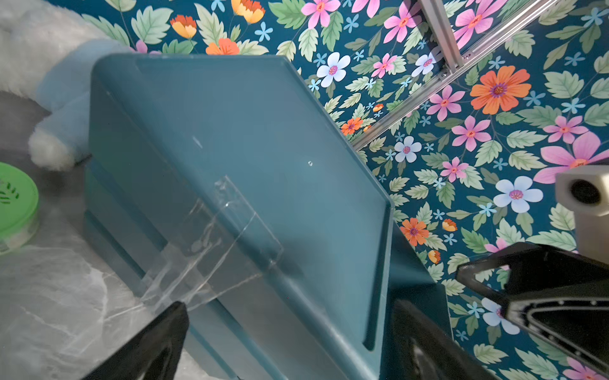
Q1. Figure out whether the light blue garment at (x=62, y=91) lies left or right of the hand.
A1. Left.

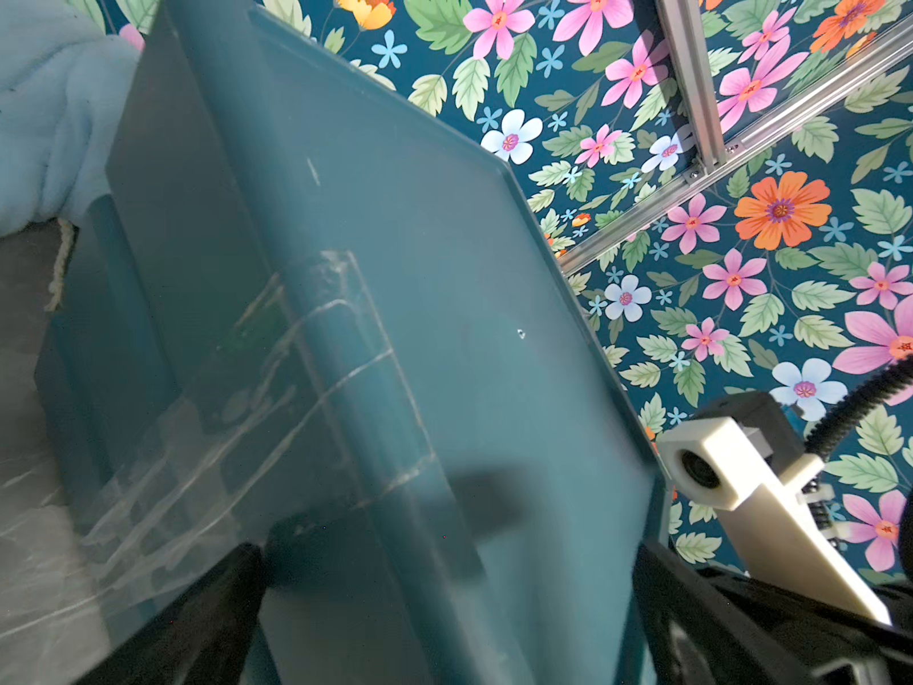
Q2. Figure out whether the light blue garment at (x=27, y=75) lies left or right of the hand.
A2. Left.

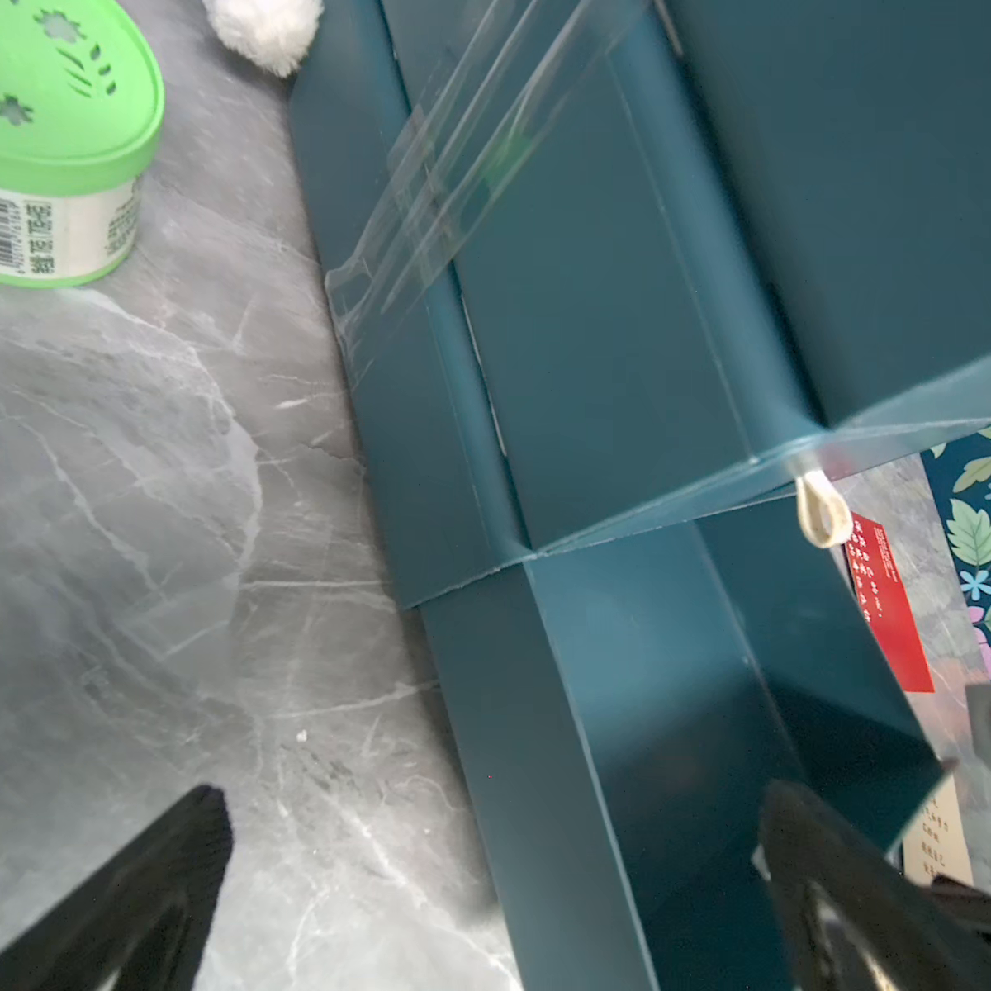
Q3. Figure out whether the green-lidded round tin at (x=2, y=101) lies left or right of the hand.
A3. Left.

